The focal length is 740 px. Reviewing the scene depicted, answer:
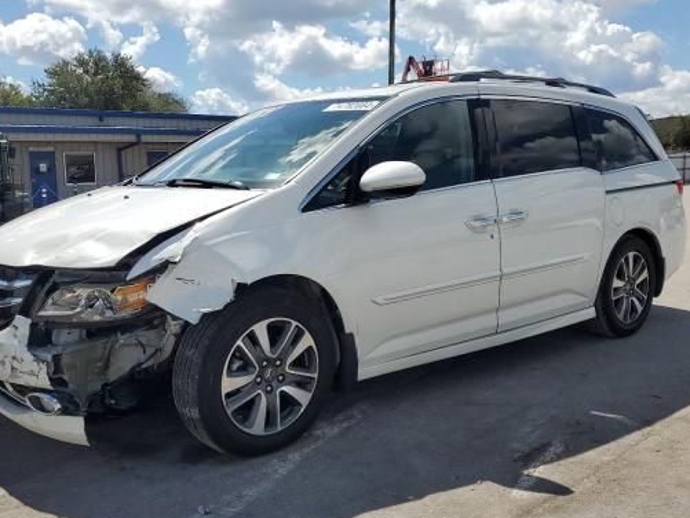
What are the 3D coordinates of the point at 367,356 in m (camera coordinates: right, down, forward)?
(0.12, 0.52, 3.91)

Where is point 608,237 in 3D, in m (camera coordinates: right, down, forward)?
(1.85, -0.15, 5.26)

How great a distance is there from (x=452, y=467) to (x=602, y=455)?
76 cm

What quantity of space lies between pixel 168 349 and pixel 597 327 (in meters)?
3.48

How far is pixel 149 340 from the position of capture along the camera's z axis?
3.32 meters

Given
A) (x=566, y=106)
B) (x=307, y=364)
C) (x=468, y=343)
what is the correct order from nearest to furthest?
(x=307, y=364) → (x=468, y=343) → (x=566, y=106)

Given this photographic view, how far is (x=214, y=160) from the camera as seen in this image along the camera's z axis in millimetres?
4417

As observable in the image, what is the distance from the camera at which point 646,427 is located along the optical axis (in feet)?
12.9

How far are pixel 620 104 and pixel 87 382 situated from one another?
4482 mm

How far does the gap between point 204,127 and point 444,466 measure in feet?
101

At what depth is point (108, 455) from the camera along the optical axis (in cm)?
359

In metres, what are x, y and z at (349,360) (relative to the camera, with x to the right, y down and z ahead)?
(0.02, 0.53, 3.83)

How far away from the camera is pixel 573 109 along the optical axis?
5268 mm

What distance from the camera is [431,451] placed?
3638mm

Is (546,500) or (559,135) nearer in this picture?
(546,500)

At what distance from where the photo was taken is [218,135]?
4865mm

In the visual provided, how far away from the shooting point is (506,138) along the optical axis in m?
4.65

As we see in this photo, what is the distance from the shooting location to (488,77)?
4.89m

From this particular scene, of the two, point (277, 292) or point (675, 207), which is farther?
point (675, 207)

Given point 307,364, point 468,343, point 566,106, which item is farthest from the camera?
point 566,106

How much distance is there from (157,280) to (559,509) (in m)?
1.97

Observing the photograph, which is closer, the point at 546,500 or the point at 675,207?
the point at 546,500

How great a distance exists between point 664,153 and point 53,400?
4.98 metres
